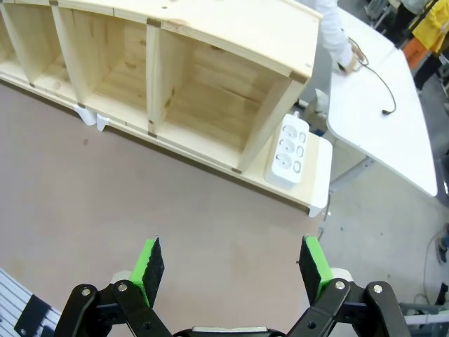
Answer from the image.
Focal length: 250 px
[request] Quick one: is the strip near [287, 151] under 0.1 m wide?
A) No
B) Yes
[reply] B) Yes
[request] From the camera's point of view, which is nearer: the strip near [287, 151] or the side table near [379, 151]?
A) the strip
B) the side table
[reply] A) the strip
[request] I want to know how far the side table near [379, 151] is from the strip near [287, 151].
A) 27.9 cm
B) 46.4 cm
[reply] B) 46.4 cm
